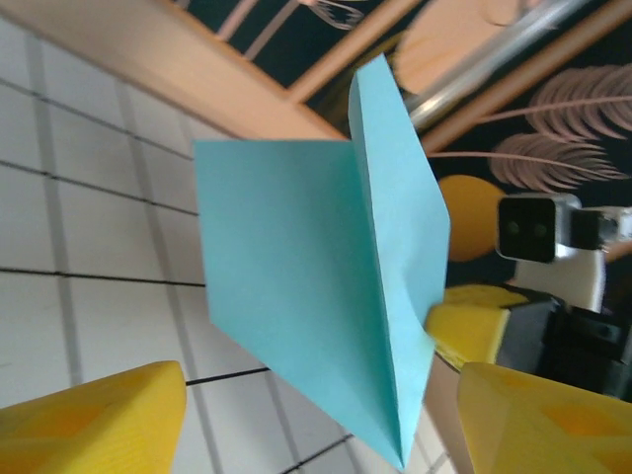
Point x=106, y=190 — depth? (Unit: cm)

38.6 cm

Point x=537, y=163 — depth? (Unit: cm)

73.2 cm

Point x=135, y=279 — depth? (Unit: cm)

35.7 cm

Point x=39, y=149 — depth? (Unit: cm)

34.8 cm

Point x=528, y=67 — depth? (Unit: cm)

75.9 cm

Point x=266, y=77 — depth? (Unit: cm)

64.5 cm

